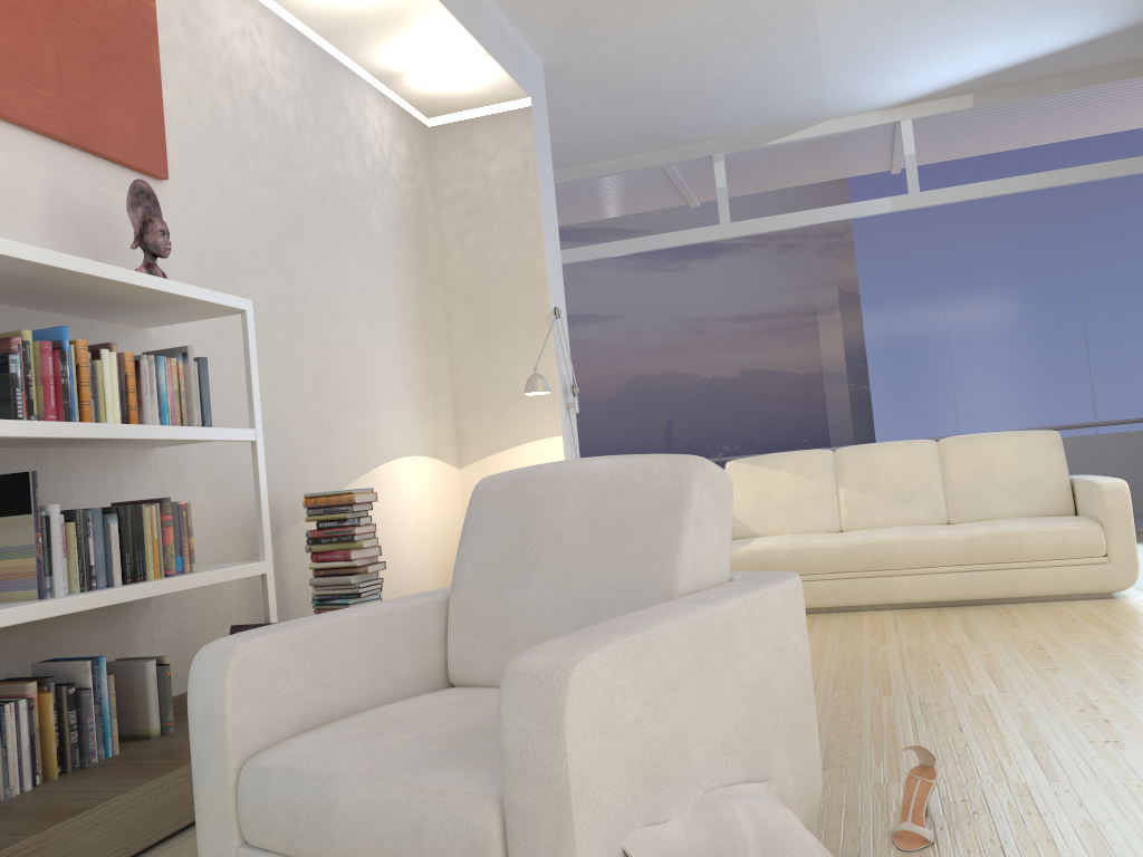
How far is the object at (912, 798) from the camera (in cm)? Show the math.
Endpoints: (916, 745), (912, 850)
Actual size ≈ 22.7 cm
Apparent size = √((916 - 912)² + (850 - 745)²) = 105 px
Focal length ≈ 990 px
Distance from the camera = focal length · actual size / apparent size = 990 · 22.7 / 105 = 214.0 cm
